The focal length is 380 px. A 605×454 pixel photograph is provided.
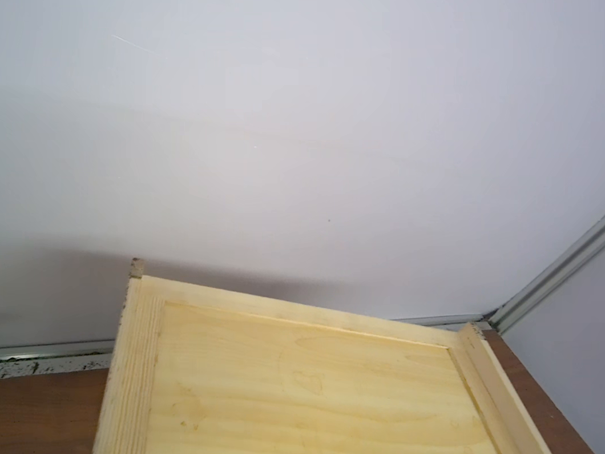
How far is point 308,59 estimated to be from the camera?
32.1 cm

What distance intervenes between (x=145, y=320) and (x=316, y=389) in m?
0.124

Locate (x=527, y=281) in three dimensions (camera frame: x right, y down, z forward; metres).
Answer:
(0.403, 0.096, 0.773)

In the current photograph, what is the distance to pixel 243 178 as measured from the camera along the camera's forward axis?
0.373m

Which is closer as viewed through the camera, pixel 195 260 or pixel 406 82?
pixel 406 82

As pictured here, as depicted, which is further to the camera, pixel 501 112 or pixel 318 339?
pixel 501 112

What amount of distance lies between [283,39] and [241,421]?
25.6 centimetres

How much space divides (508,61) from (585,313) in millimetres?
525

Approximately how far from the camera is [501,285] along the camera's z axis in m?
0.750

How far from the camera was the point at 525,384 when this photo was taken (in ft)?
2.335

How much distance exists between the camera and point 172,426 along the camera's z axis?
0.205 meters

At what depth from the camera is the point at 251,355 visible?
257 mm

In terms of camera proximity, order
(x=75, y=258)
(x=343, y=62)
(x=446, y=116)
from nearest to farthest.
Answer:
1. (x=343, y=62)
2. (x=75, y=258)
3. (x=446, y=116)

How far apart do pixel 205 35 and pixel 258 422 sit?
0.250 meters

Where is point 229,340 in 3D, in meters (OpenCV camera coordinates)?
(-0.052, 0.074, 0.258)

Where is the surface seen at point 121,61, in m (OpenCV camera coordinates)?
(-0.131, -0.110, 0.266)

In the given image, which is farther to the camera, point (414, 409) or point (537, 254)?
point (537, 254)

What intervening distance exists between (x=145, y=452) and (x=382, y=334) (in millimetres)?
201

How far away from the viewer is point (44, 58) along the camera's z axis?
0.802 feet

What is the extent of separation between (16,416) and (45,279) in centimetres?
13.2

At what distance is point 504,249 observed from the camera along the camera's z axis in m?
0.655

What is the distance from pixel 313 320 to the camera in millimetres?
302

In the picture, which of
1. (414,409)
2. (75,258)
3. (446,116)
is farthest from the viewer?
(446,116)
